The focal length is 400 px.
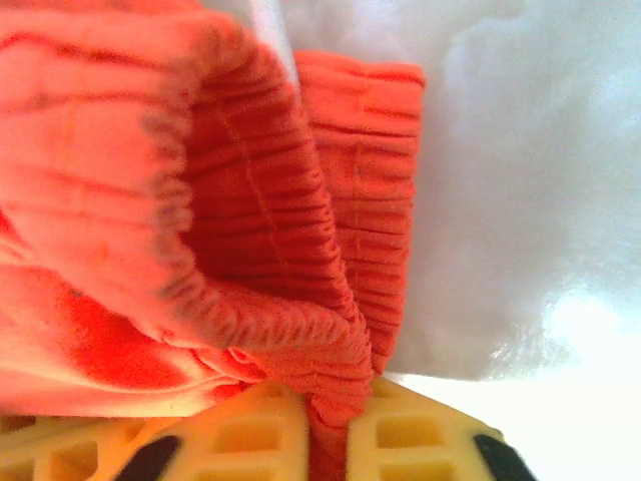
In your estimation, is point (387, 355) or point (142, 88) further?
point (387, 355)

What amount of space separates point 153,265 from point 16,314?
3.6 cm

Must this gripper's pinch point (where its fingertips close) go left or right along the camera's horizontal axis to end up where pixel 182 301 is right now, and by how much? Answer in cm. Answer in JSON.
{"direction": "left", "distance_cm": 1.9}

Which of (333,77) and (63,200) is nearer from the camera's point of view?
(63,200)

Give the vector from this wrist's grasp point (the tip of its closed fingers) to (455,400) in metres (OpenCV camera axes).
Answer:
(0.033, 0.003, 0.004)

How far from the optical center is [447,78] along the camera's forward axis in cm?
7.0

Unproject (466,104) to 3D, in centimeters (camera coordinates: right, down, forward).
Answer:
(2.6, -2.5, 7.1)

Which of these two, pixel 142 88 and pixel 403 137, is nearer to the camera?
pixel 142 88

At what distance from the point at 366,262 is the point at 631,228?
48 mm

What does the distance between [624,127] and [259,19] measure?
0.214 feet

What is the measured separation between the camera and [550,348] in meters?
0.084

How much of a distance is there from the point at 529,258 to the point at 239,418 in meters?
0.063

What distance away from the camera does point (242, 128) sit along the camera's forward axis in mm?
62

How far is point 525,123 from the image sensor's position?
6.9cm

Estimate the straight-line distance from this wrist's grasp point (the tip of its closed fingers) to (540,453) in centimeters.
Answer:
5.6

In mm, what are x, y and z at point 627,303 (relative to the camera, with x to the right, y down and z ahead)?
(59, 11, 75)

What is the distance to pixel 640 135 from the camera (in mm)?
64

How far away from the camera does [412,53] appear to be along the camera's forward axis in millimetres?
70

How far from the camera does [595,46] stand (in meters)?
0.062

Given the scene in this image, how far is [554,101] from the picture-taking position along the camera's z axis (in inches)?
2.61

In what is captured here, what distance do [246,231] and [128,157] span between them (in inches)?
1.00

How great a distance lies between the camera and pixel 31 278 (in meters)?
0.065

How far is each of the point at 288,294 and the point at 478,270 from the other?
4.0 centimetres

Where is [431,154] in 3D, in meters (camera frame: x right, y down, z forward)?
(0.021, -0.017, 0.076)
